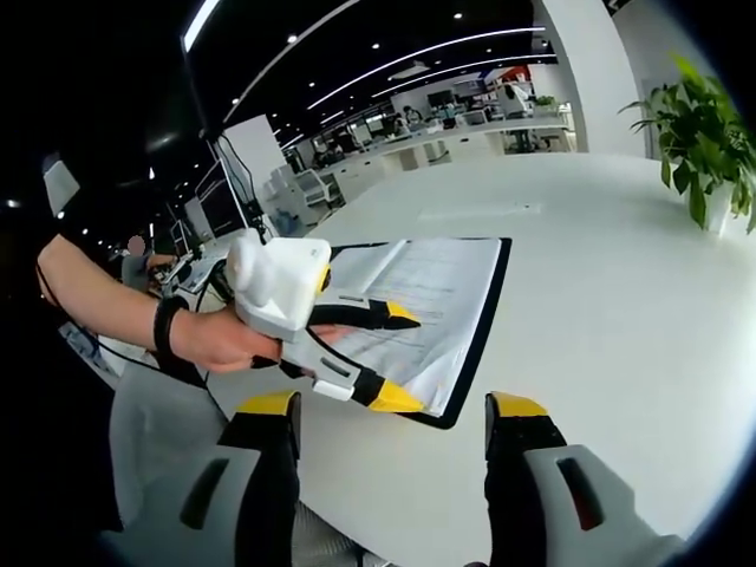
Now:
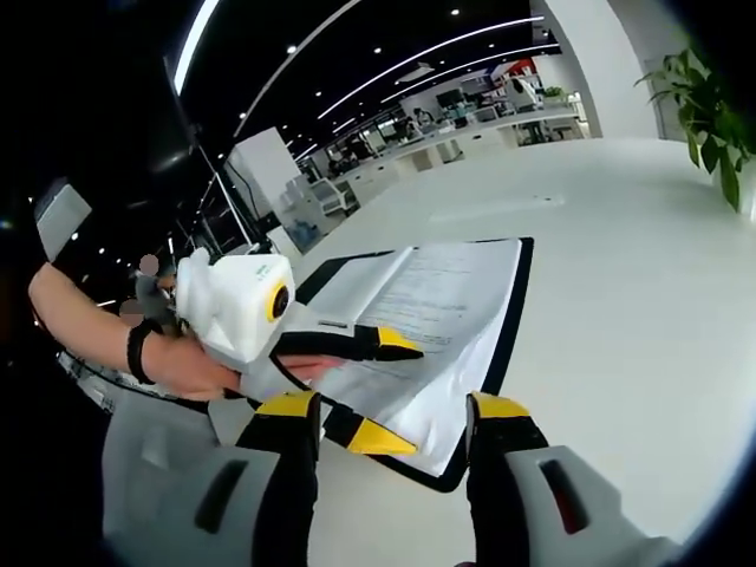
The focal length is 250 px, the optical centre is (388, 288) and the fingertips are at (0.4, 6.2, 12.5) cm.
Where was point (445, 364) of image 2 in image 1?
[439, 333]
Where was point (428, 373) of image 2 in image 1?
[424, 340]
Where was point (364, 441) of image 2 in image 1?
[383, 398]
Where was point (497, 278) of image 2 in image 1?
[480, 269]
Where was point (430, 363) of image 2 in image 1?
[426, 332]
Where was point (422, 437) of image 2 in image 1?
[429, 395]
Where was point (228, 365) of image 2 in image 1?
[271, 334]
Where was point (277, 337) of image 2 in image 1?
[311, 309]
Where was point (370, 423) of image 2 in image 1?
[387, 382]
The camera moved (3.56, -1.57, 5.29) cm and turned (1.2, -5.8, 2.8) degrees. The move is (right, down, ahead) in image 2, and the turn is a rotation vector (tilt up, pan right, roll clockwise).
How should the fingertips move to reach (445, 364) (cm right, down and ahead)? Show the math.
Same point in image 1: (439, 333)
Lens distortion: too large to triangulate
Estimated depth ≈ 20.9 cm
Right of the camera ≈ 5.1 cm
Down from the camera ≈ 6.7 cm
From the fingertips = (right, down, depth) − fingertips = (5.1, 6.7, 20.9) − (0.4, 6.2, 12.5) = (4.7, 0.5, 8.4) cm
If I closed now, would that point be between the fingertips? no
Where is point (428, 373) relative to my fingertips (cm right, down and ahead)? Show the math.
Same point in image 1: (424, 340)
Lens distortion: too large to triangulate
Estimated depth ≈ 21.0 cm
Right of the camera ≈ 3.5 cm
Down from the camera ≈ 7.5 cm
From the fingertips = (right, down, depth) − fingertips = (3.5, 7.5, 21.0) − (0.4, 6.2, 12.5) = (3.1, 1.3, 8.5) cm
If I closed now, would that point be between the fingertips? no
